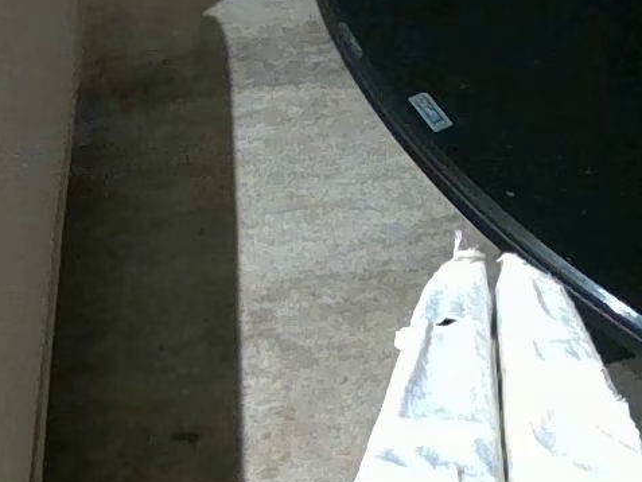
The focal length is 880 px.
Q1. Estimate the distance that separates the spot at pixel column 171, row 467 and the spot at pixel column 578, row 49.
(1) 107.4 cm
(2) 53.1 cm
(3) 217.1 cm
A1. (2) 53.1 cm

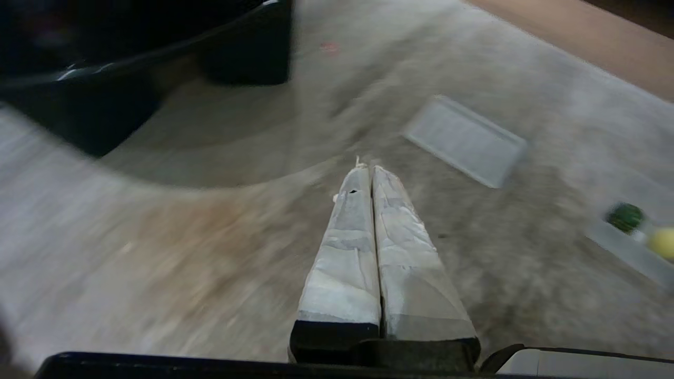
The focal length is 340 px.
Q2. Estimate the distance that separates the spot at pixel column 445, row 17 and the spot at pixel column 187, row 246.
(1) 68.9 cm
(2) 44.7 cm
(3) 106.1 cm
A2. (3) 106.1 cm

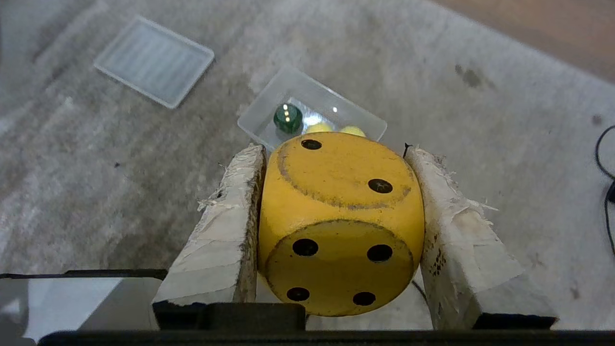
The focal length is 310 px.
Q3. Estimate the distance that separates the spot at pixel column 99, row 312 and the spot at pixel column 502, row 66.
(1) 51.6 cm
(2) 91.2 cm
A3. (2) 91.2 cm

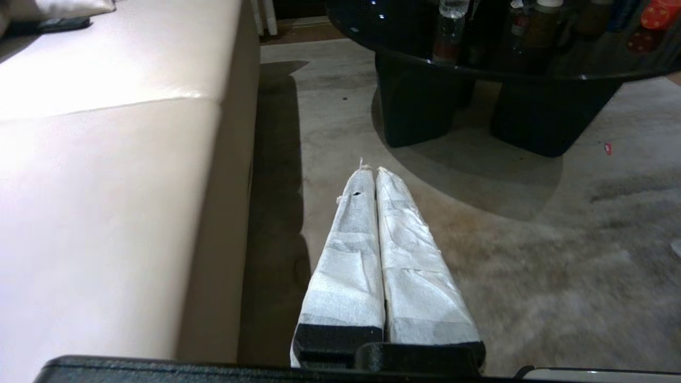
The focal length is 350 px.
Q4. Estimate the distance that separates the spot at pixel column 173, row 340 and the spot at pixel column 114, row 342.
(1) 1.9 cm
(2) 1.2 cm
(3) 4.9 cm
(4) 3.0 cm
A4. (3) 4.9 cm

